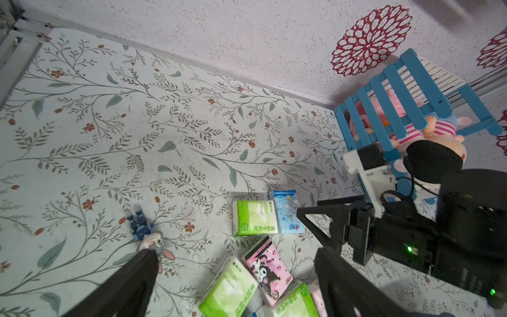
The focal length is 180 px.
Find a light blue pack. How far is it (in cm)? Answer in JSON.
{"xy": [286, 198], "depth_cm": 34.2}
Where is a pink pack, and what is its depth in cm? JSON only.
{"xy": [261, 259], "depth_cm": 28.0}
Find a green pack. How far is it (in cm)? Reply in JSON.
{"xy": [254, 215], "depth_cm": 30.1}
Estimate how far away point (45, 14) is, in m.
0.353
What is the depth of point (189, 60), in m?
0.449
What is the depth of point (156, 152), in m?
0.311
